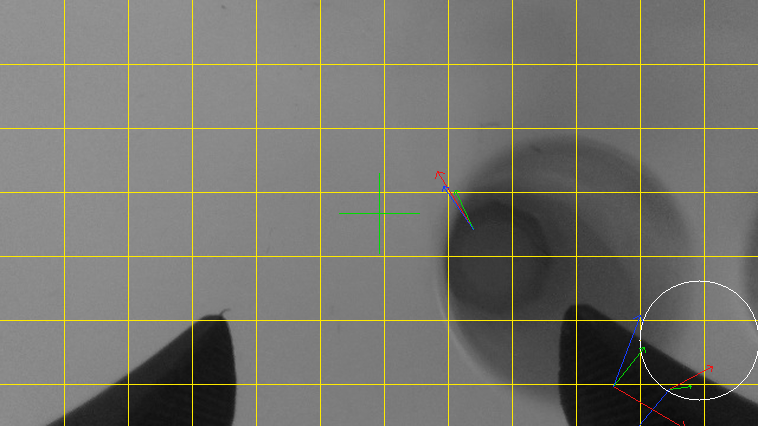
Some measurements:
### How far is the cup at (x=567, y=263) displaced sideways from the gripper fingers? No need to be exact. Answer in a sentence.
The left/right displacement of the cup at (x=567, y=263) relative to the tool tip is 3 in to the right.

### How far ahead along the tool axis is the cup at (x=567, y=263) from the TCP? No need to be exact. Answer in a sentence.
Along where the gripper points, the separation between its tips and the cup at (x=567, y=263) is 4 in.

